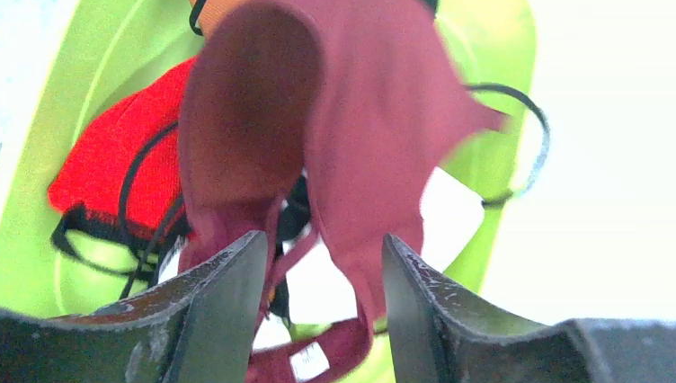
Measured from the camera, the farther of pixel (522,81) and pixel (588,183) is pixel (588,183).
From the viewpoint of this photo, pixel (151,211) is 231 millimeters away.
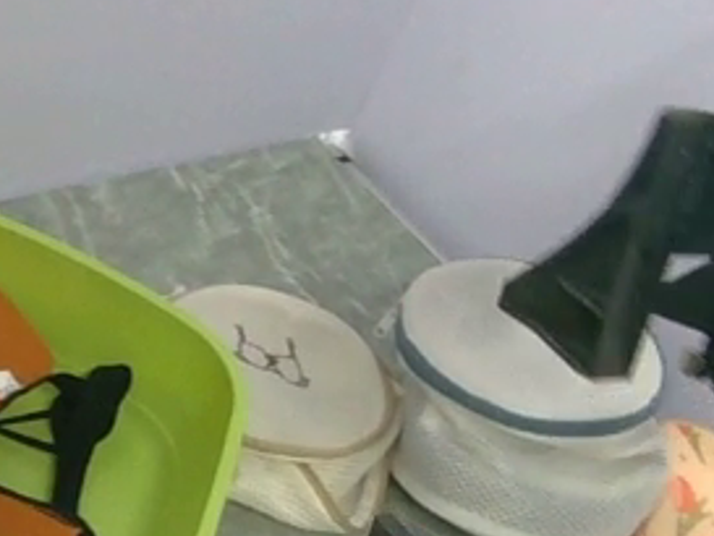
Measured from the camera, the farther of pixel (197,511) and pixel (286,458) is pixel (286,458).
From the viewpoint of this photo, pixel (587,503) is 675 millimeters away.
